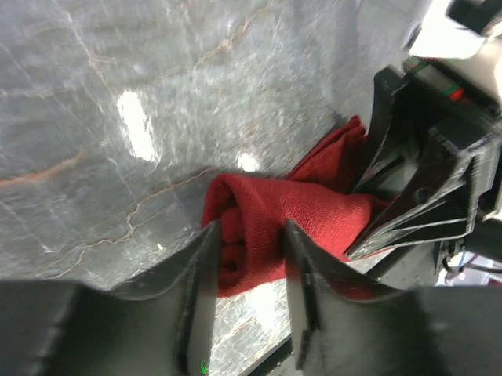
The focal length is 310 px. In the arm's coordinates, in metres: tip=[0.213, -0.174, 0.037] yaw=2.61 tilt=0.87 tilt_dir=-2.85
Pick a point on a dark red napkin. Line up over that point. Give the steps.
Dark red napkin: pixel (253, 207)
Going straight down, the gripper lands at: (252, 227)
Error right in the picture ≈ 0.001 m
Error up in the picture ≈ 0.011 m
Picture right, in the arm's axes = (cos(yaw), sin(yaw)) = (cos(2.61), sin(2.61)) = (-0.862, 0.507)
Picture up, in the arm's axes = (-sin(yaw), cos(yaw)) = (-0.507, -0.862)
Move = error right * picture right + error up * picture up = 0.001 * (-0.862, 0.507) + 0.011 * (-0.507, -0.862) = (-0.006, -0.009) m
Target = tip + move = (0.213, -0.174) + (-0.006, -0.009) = (0.207, -0.183) m
Length of the move = sqrt((-0.006)^2 + (-0.009)^2) = 0.011 m
Already lined up (within 0.02 m)? 0.011 < 0.02, so yes
